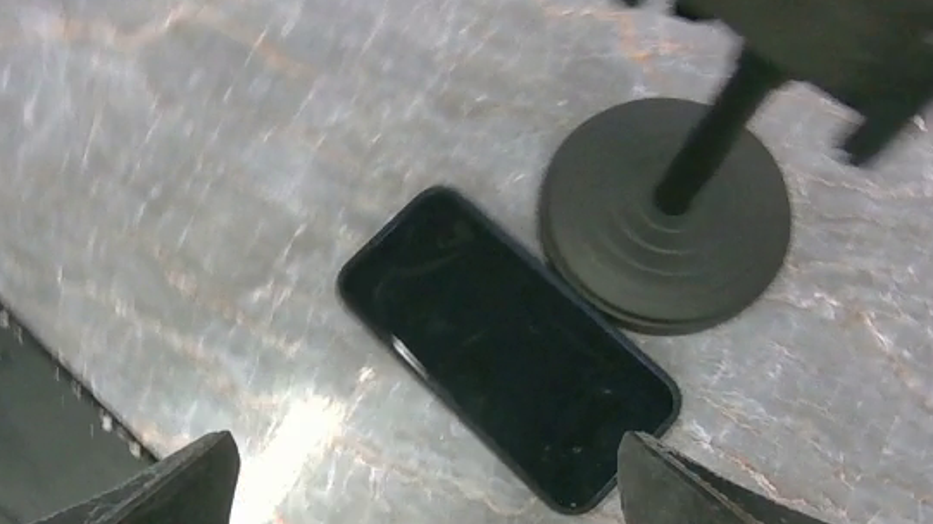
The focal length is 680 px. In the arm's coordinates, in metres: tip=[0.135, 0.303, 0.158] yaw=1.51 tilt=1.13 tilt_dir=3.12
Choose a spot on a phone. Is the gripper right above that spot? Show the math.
Phone: at (532, 369)
Going straight down, the gripper lands at: (461, 491)
Error right in the picture ≈ 0.031 m
Error up in the picture ≈ 0.050 m
Picture right, in the arm's axes = (cos(yaw), sin(yaw)) = (cos(1.51), sin(1.51)) = (0.061, 0.998)
Picture up, in the arm's axes = (-sin(yaw), cos(yaw)) = (-0.998, 0.061)
Move = error right * picture right + error up * picture up = 0.031 * (0.061, 0.998) + 0.050 * (-0.998, 0.061) = (-0.048, 0.034) m
Goal = tip + move = (0.135, 0.303) + (-0.048, 0.034) = (0.087, 0.337) m
Length of the move = sqrt((-0.048)^2 + 0.034^2) = 0.059 m
Lined up (within 0.02 m)? 0.059 >= 0.02, so no
